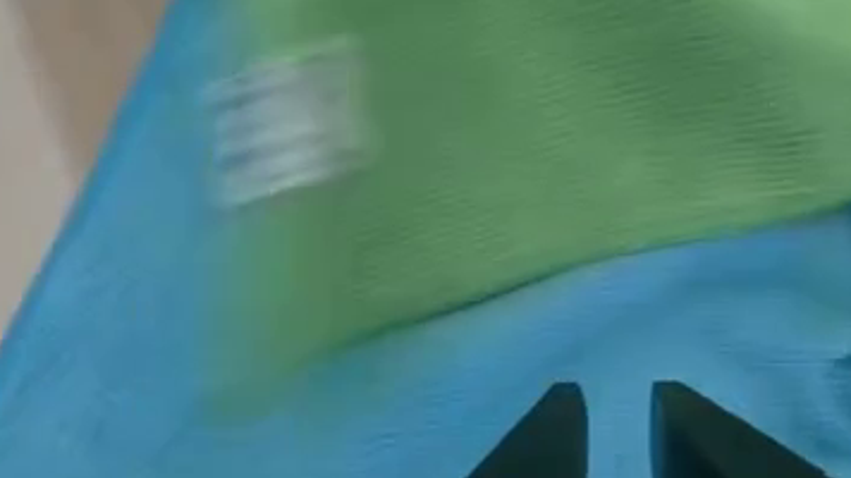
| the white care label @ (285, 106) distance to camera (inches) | 6.6 |
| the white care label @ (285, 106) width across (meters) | 0.033 |
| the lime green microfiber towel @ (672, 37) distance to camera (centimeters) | 17.5 |
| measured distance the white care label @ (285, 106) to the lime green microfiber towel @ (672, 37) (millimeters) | 87 |
